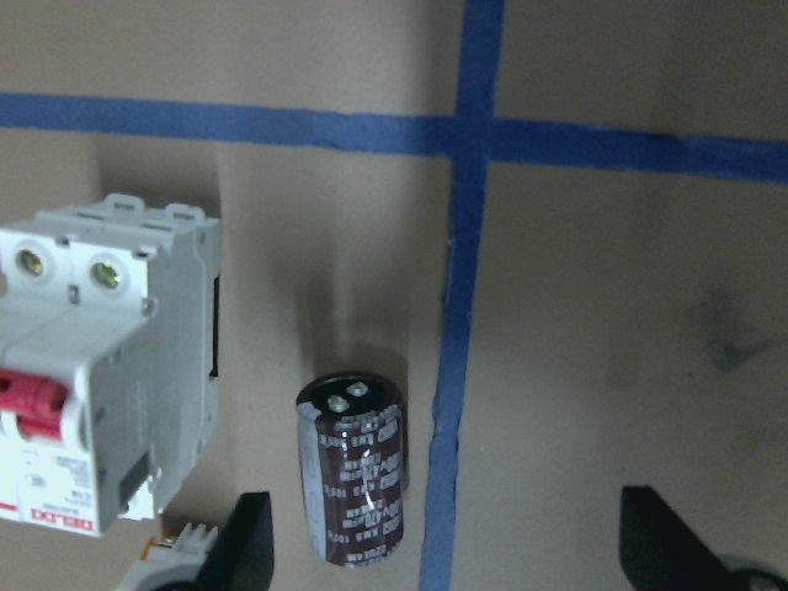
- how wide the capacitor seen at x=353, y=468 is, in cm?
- 3.1 centimetres.
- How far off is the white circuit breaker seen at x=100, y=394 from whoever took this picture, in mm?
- 118 millimetres.
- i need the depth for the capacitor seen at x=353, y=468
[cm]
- 15.8 centimetres.
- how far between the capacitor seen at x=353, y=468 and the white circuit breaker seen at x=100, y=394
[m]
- 0.069 metres.
